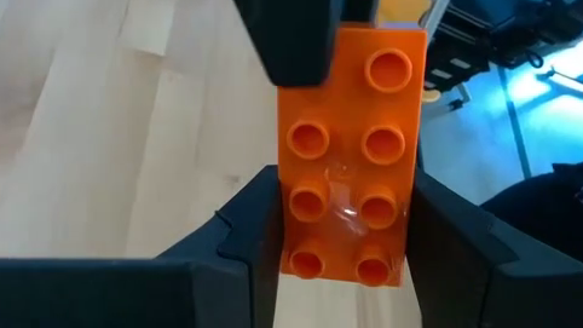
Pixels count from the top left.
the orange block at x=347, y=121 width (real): 1.2 in
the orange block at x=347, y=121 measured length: 2.4 in
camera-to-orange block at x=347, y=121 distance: 3.4 in
